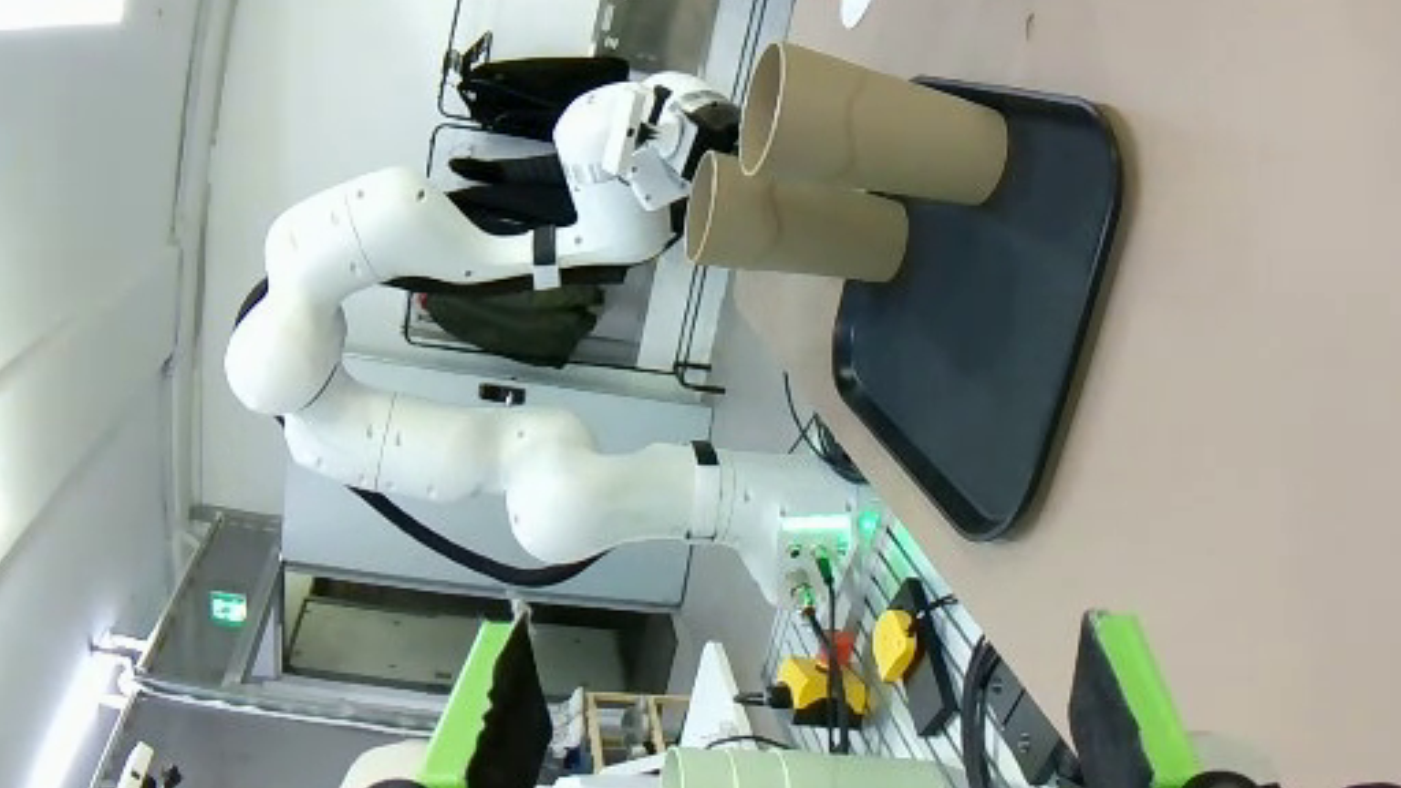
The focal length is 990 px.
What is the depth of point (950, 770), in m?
0.851
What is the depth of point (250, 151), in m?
3.819
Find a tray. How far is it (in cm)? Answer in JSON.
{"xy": [956, 357], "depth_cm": 65.4}
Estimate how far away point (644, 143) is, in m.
0.856
